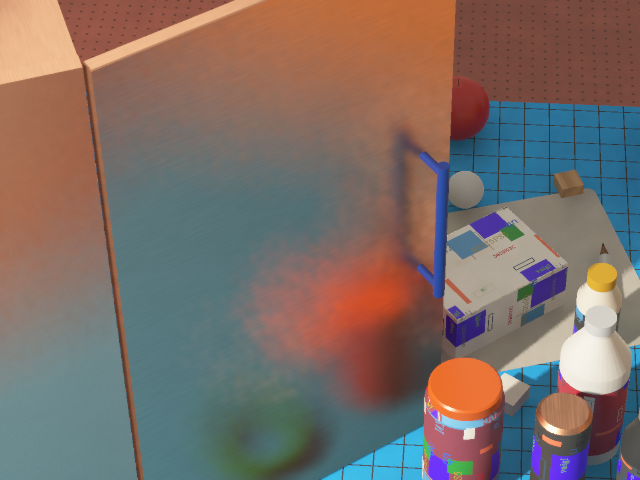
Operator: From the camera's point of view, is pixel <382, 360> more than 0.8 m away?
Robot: yes
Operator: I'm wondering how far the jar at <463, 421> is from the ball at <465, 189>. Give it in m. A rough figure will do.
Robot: approx 0.4 m
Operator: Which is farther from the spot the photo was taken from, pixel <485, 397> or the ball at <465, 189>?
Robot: My answer is the ball at <465, 189>.
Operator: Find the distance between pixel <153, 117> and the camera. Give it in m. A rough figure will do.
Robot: Somewhere near 1.5 m.
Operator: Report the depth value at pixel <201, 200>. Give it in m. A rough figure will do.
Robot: Roughly 1.6 m from the viewpoint.
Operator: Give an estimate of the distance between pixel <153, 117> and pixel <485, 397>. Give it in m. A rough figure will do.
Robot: It comes to 0.5 m.
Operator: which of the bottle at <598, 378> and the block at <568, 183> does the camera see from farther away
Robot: The block is deeper.
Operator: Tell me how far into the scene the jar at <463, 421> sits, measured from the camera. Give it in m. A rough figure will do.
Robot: Maybe 1.8 m.
